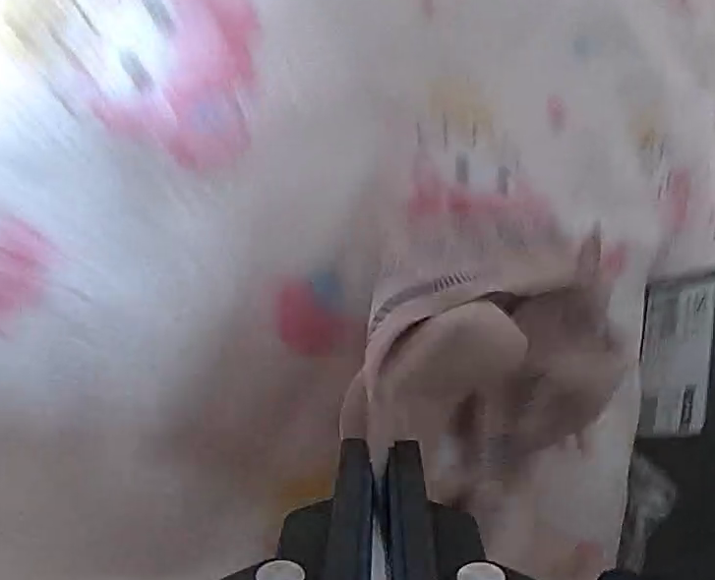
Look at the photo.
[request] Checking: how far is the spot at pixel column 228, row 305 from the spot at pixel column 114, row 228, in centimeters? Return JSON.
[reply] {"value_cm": 4.1}
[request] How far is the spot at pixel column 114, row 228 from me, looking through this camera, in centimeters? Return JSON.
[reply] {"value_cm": 15.8}
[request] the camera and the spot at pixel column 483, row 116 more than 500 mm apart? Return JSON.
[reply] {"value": false}
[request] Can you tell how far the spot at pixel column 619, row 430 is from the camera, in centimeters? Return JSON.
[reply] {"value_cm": 28.4}
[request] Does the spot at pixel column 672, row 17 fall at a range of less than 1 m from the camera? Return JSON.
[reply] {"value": true}
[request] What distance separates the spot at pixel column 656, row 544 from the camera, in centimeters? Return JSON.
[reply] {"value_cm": 26.8}
